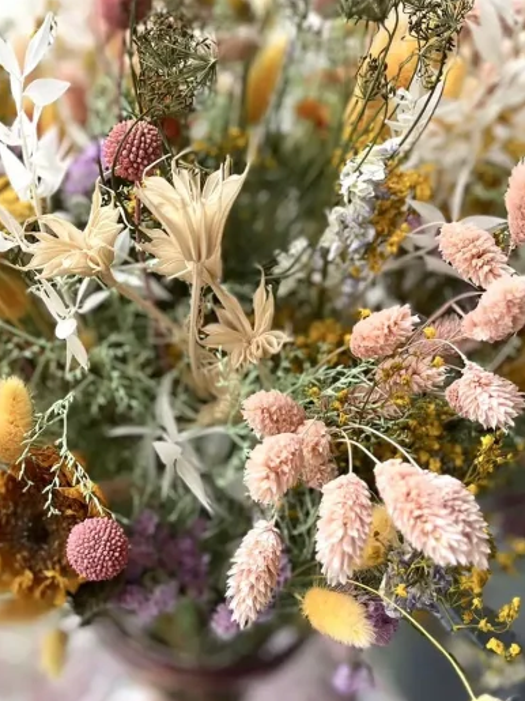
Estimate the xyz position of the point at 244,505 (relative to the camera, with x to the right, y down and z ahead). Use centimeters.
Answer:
(-1, 7, 49)

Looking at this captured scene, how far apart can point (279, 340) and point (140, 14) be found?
0.17 meters

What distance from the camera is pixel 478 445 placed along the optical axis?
444mm

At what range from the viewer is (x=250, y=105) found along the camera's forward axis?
51 centimetres

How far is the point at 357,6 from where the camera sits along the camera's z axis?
0.39 m

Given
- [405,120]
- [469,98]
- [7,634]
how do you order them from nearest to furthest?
[405,120] < [469,98] < [7,634]

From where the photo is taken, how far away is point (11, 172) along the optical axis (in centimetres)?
38

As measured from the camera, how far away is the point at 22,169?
0.39 meters

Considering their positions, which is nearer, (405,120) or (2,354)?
(405,120)

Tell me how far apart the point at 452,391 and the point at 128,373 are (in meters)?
0.16

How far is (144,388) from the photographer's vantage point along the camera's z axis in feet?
1.59

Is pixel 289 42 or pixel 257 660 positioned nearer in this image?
pixel 289 42

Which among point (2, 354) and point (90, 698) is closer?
point (2, 354)

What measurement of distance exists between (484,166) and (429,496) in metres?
0.20

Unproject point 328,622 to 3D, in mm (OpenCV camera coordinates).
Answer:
(23, 93, 379)

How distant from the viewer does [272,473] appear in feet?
1.16

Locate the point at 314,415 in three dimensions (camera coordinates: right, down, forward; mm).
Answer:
(19, 24, 410)

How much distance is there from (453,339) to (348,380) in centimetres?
4

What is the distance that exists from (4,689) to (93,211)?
862 mm

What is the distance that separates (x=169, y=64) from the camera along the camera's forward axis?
37 centimetres

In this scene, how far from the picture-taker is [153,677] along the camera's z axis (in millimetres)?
626

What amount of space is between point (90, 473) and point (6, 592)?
0.08m

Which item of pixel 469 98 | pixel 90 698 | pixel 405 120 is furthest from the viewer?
pixel 90 698
